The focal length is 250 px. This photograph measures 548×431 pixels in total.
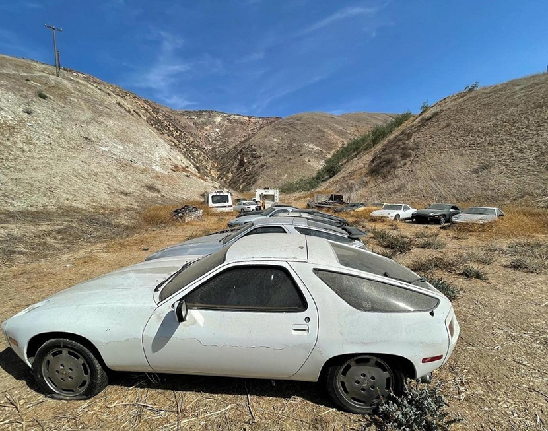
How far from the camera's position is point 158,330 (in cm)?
218

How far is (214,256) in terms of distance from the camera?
2754 mm

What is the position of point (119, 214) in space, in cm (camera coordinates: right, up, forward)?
(-914, 4, 1465)

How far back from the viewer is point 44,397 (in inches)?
92.8

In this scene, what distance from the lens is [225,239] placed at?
19.7 feet

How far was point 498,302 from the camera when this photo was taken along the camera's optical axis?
170 inches

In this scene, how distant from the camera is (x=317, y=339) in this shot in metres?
2.10

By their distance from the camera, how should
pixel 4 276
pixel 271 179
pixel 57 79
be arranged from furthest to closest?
1. pixel 271 179
2. pixel 57 79
3. pixel 4 276

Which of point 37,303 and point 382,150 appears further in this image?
point 382,150

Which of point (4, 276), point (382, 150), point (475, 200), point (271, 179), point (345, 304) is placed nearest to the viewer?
point (345, 304)

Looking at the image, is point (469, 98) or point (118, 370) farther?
point (469, 98)

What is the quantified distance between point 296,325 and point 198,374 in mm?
1017

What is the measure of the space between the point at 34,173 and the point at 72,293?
17.9m

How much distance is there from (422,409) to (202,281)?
2.15 meters

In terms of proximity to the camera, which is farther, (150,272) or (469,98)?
(469,98)

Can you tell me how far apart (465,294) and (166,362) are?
17.0ft

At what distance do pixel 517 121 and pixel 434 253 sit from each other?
26.6 meters

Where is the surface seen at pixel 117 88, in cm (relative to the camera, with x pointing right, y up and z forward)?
(-2552, 2072, 4038)

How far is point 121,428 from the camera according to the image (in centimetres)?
205

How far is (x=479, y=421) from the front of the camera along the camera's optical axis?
2.12 metres

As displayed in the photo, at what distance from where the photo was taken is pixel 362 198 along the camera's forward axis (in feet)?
95.1

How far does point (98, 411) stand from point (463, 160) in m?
31.0

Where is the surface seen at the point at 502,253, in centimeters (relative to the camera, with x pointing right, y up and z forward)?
(691, -114, 748)
